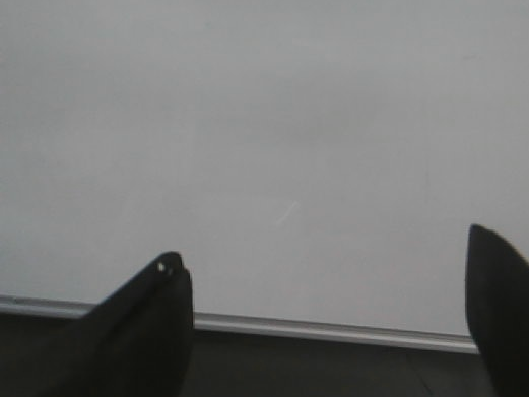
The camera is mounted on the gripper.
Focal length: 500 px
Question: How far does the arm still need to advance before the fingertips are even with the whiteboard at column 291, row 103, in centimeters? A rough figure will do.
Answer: Around 26 centimeters forward.

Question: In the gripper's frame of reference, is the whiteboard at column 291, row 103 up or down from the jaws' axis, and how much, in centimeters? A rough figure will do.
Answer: The gripper should go 3 centimeters down.

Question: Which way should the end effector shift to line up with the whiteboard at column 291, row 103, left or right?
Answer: The answer is left.

